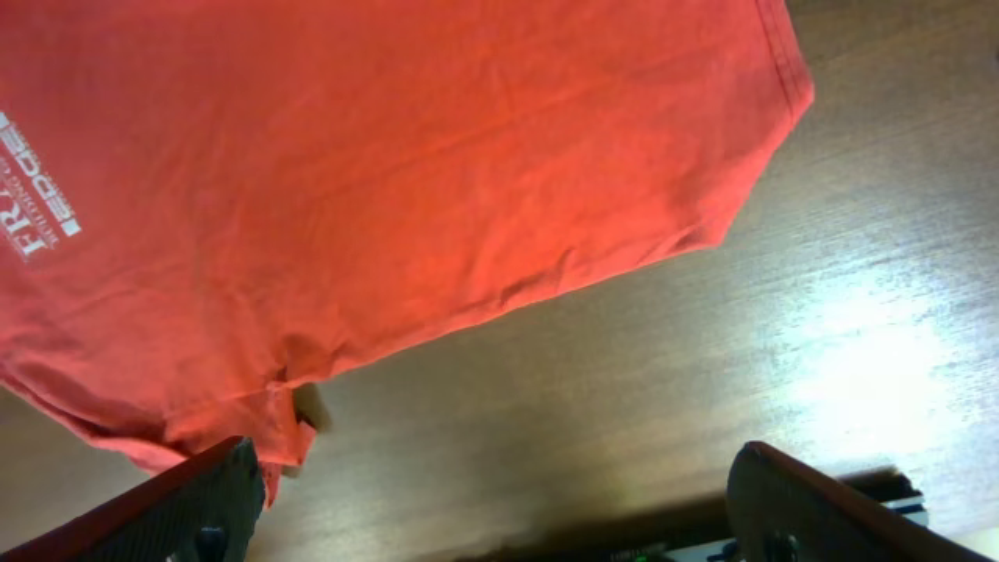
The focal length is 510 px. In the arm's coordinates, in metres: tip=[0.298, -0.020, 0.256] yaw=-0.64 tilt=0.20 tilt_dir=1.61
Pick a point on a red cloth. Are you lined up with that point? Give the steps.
Red cloth: at (317, 177)
Going straight down, the gripper lands at: (545, 226)
Gap right in the picture ≈ -0.163 m
Gap up in the picture ≈ 0.032 m
Picture right, in the arm's axes = (cos(yaw), sin(yaw)) = (cos(-0.64), sin(-0.64)) = (0.802, -0.597)
Picture up, in the arm's axes = (-sin(yaw), cos(yaw)) = (0.597, 0.802)
Move = gap right × picture right + gap up × picture up = -0.163 × (0.802, -0.597) + 0.032 × (0.597, 0.802) = (-0.112, 0.123) m
Target = tip + move = (0.298, -0.020) + (-0.112, 0.123) = (0.186, 0.103) m
Length of the move = √((-0.112)² + 0.123²) = 0.166 m
Lined up (within 0.02 m)? 0.166 ≥ 0.02, so no
